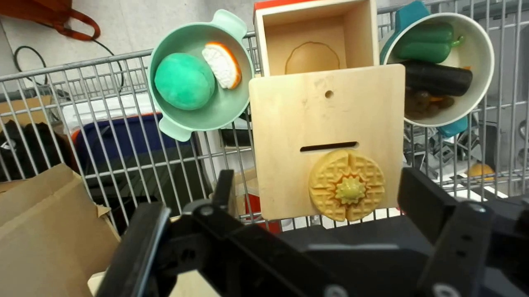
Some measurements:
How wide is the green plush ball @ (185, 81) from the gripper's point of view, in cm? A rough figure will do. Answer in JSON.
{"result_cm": 7}
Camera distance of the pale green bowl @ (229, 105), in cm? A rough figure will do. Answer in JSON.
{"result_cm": 37}
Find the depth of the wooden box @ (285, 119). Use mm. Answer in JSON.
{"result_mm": 293}
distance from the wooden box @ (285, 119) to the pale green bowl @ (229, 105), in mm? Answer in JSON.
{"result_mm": 102}
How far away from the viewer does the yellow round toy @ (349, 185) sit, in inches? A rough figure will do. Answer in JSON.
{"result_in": 11}
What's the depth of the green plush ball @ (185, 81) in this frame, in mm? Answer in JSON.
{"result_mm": 321}
